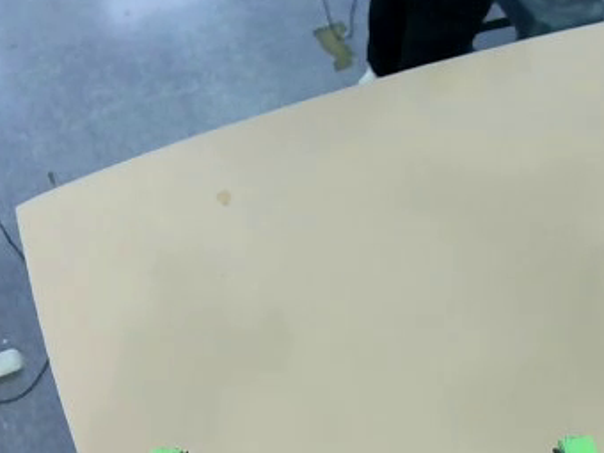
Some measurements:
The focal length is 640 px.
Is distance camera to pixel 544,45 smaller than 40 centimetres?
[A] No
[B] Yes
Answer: A
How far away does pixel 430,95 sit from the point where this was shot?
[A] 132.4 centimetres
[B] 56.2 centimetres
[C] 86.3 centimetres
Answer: C
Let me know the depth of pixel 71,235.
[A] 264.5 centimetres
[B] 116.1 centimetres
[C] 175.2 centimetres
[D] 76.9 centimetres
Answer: D
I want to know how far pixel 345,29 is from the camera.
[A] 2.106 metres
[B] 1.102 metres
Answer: A
